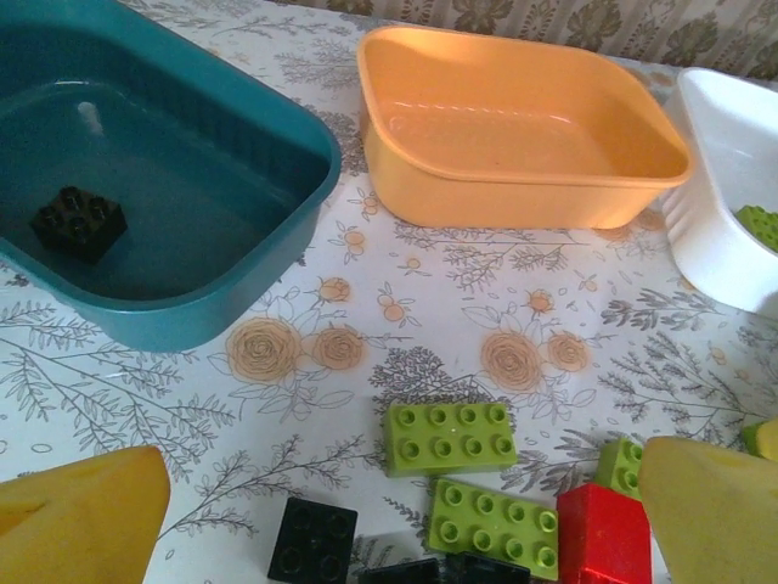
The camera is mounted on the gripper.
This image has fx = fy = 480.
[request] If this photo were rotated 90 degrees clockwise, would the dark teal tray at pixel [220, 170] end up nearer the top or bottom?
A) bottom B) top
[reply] B
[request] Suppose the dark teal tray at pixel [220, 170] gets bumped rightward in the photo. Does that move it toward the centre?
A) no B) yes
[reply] B
